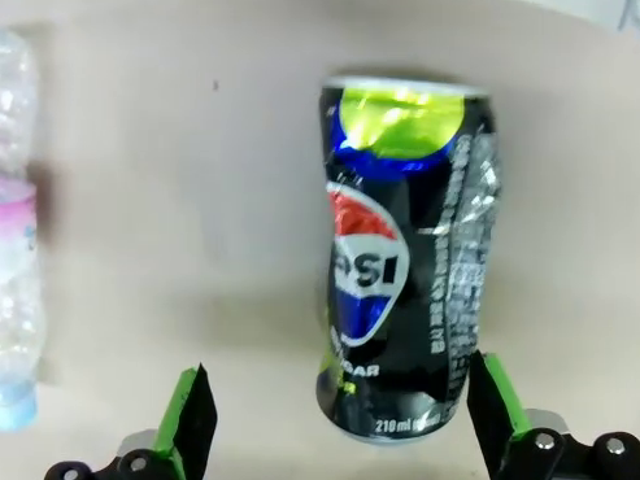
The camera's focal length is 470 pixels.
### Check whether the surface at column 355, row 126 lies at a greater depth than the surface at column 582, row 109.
no

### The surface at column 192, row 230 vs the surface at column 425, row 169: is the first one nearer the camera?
no

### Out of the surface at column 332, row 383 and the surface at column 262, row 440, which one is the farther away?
the surface at column 262, row 440

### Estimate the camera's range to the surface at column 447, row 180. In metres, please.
0.117 meters

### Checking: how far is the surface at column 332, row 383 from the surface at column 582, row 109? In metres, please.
0.132 meters

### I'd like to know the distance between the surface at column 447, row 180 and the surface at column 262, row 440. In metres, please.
0.151 meters

